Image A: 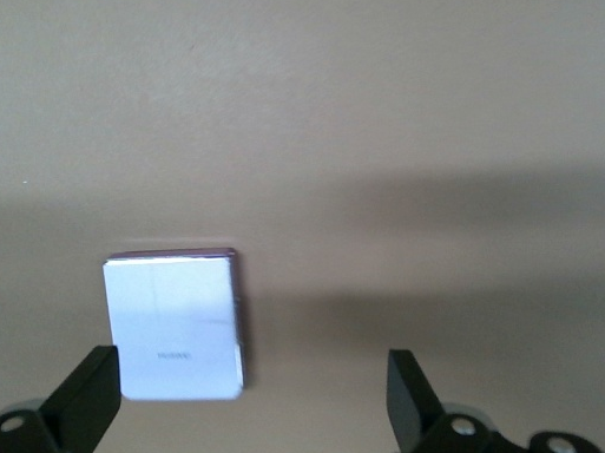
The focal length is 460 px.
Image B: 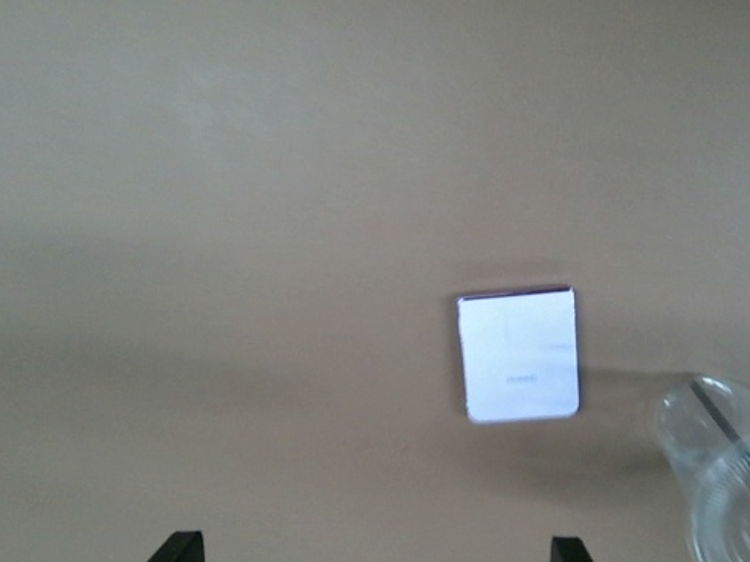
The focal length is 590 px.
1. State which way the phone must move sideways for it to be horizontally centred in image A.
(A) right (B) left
(A)
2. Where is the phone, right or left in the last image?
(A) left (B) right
(B)
